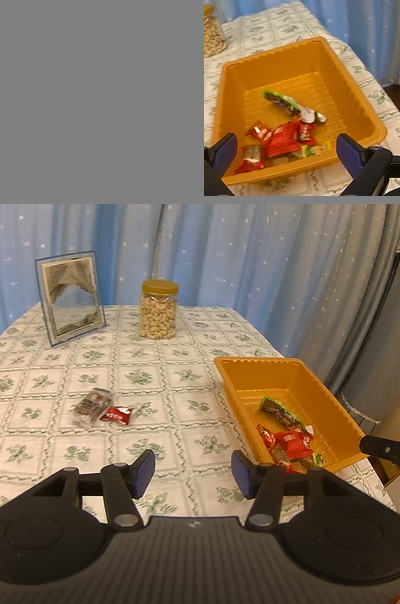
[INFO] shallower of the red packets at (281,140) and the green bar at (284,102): the red packets
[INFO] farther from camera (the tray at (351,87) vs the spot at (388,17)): the spot at (388,17)
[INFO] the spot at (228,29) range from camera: 72.4 cm
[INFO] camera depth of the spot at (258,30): 66.0 cm
